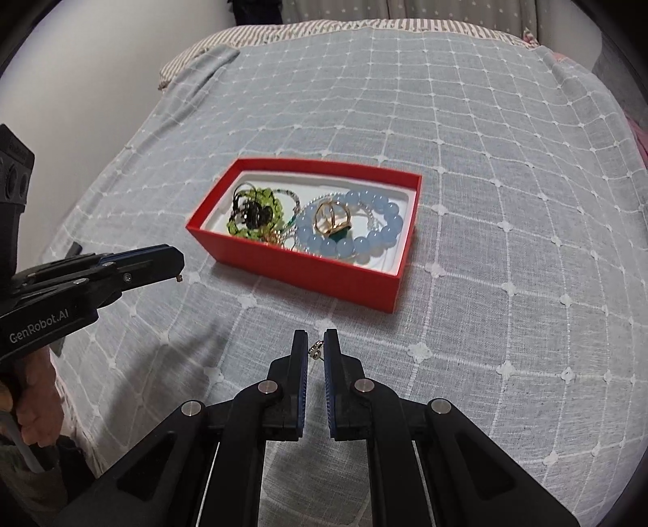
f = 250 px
proximity winner the point at [378, 278] vs the point at [442, 176]: point at [378, 278]
the point at [380, 340] depth from viewpoint (cm): 17.1
depth to the point at [245, 155] (cm): 34.0
more distant: the point at [278, 141] or the point at [301, 474]: point at [278, 141]
depth to the point at [487, 159] (cm): 25.0
